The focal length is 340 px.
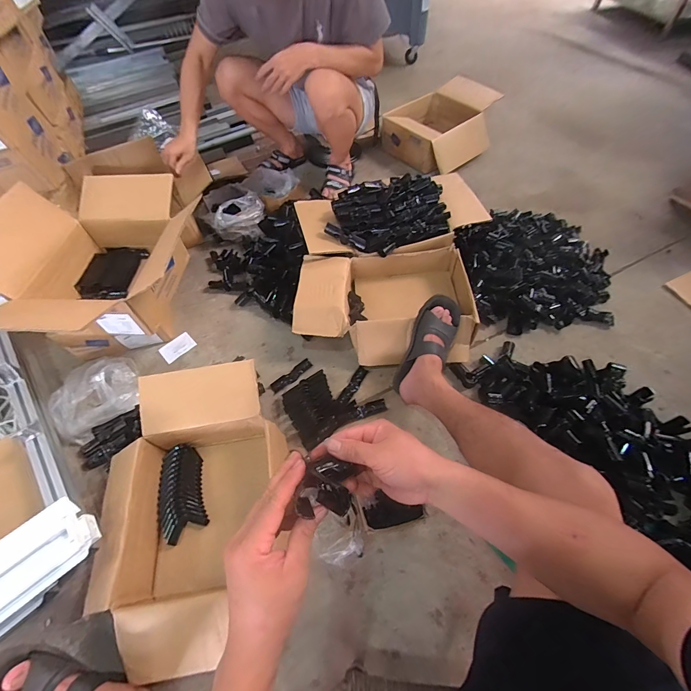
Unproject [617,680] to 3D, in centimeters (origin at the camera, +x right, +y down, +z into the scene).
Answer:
(31.3, 38.5, 38.9)

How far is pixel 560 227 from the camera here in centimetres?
114.8

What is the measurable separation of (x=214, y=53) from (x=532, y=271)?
124.5 cm

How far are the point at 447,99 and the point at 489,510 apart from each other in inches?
72.49

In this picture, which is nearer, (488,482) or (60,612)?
(488,482)

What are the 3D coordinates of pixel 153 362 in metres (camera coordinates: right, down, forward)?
(-0.560, 0.050, 0.987)

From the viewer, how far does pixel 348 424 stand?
86.5 centimetres

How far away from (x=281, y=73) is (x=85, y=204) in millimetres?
708

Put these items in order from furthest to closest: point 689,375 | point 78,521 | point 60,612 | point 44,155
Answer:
point 44,155 > point 689,375 > point 60,612 > point 78,521

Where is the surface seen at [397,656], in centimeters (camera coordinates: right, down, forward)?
(9.9, 59.3, 64.6)

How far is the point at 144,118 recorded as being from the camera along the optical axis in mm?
1449

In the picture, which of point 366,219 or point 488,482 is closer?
point 488,482

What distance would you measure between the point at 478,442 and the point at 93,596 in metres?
0.770

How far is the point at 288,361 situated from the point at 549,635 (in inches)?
30.21

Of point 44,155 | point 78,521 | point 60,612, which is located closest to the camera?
point 78,521

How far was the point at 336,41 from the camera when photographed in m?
1.071

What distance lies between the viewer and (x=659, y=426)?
807 mm

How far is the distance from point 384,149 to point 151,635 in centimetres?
177.4

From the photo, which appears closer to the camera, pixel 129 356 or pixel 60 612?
pixel 60 612

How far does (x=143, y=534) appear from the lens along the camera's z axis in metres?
0.707

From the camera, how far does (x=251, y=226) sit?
122.9 cm

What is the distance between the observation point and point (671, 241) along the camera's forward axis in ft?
4.080

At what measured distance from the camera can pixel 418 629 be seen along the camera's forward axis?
2.197 ft
